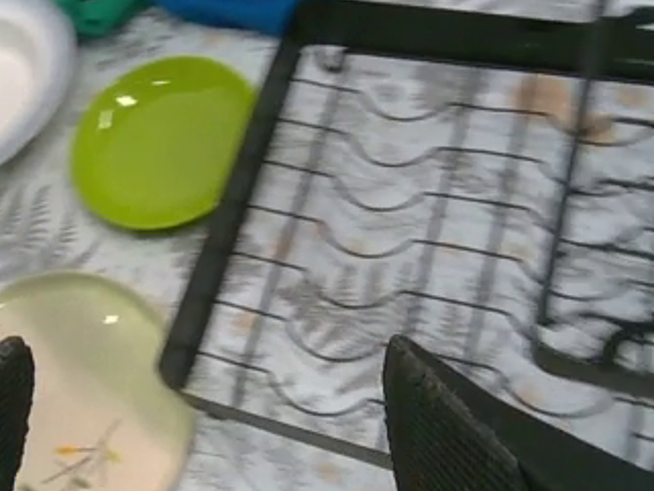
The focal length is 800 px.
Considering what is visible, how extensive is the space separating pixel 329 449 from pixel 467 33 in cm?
28.0

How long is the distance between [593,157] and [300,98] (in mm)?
197

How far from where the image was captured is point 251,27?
2.059 ft

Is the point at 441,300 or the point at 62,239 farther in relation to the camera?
the point at 62,239

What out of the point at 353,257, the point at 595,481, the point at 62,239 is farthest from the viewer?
the point at 62,239

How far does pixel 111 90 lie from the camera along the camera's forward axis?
2.007 feet

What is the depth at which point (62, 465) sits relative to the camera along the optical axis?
0.49 metres

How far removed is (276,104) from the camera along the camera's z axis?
54.9cm

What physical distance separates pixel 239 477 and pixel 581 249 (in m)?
0.25

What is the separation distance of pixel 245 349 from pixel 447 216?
0.15 m

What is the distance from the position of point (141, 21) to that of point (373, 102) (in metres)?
0.23

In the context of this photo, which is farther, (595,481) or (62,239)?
(62,239)

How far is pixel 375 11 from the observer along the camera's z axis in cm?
54.2

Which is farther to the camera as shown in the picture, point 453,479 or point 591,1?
point 591,1

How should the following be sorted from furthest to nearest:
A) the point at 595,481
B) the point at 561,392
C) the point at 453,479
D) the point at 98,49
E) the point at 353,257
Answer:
the point at 98,49, the point at 353,257, the point at 561,392, the point at 453,479, the point at 595,481

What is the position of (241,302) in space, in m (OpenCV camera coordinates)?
(-0.056, 0.037, 0.517)

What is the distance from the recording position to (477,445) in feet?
0.32

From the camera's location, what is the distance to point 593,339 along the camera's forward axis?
0.49 m

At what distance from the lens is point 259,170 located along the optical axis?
1.772ft

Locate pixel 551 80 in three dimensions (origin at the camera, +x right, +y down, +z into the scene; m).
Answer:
(0.146, -0.109, 0.556)

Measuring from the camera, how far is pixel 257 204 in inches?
21.28

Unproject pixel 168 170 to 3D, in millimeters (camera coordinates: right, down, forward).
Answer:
(-117, -56, 581)

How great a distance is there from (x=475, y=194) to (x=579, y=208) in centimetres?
6.3
